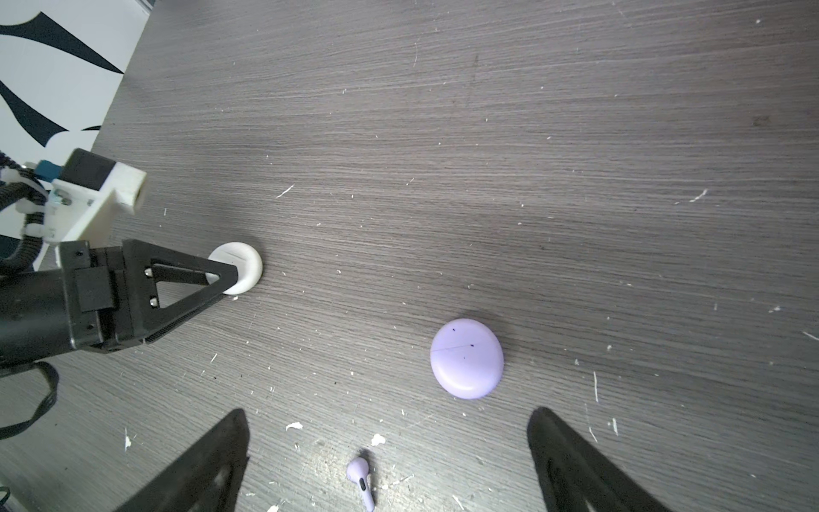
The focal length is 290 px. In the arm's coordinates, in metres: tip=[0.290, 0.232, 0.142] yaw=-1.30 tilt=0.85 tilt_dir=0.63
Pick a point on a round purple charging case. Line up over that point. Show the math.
Round purple charging case: pixel (465, 353)
Spot straight below the gripper: (449, 390)
Offset right in the picture ≈ 0.013 m
Offset up in the picture ≈ 0.022 m
Picture right, in the arm's axes = (cos(yaw), sin(yaw)) = (cos(-1.30), sin(-1.30)) = (0.267, -0.964)
Picture up, in the arm's axes = (-sin(yaw), cos(yaw)) = (0.964, 0.267)
Move = offset right · picture right + offset up · picture up = 0.013 · (0.267, -0.964) + 0.022 · (0.964, 0.267) = (0.025, -0.007) m
Goal = tip + move = (0.290, 0.232) + (0.025, -0.007) = (0.315, 0.225) m
Length of the move = √(0.025² + (-0.007)²) = 0.026 m
Lined up to begin with (within 0.02 m)? 0.026 ≥ 0.02, so no
